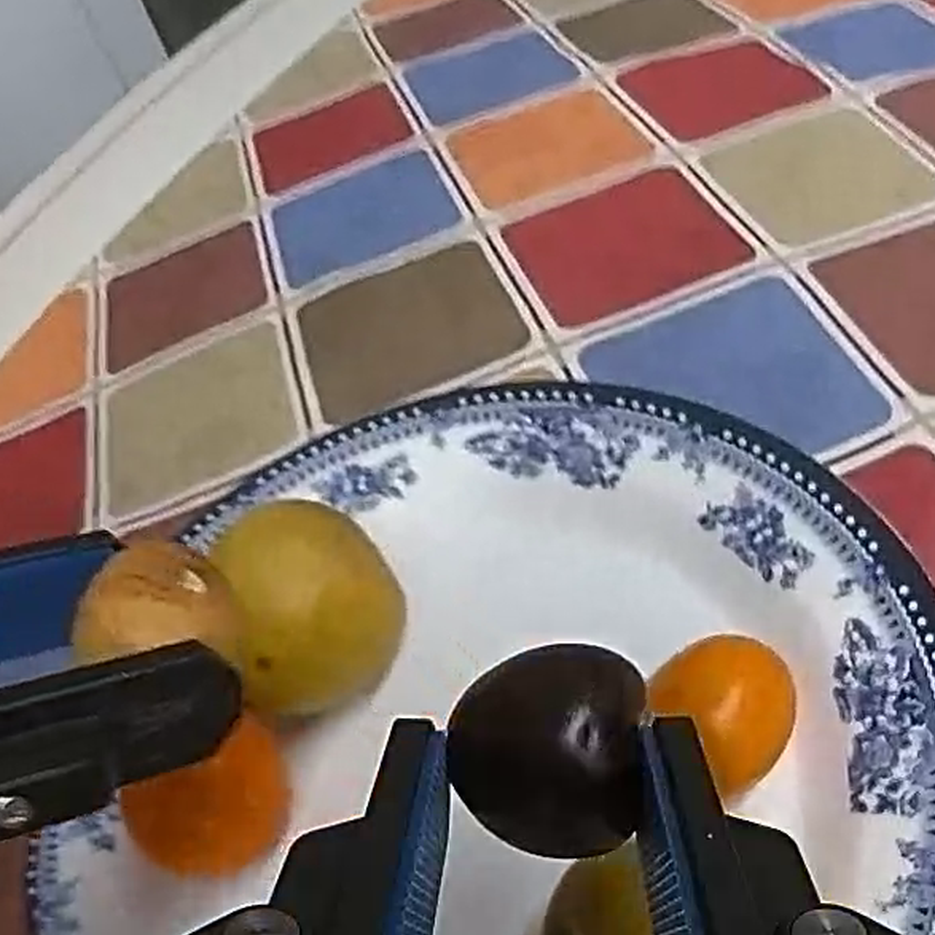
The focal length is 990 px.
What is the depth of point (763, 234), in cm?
30.2
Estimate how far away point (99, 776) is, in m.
0.113
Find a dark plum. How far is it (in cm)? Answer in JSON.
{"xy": [551, 770], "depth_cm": 11.4}
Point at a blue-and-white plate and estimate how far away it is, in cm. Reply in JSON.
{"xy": [910, 661], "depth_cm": 19.1}
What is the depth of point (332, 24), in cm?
49.3
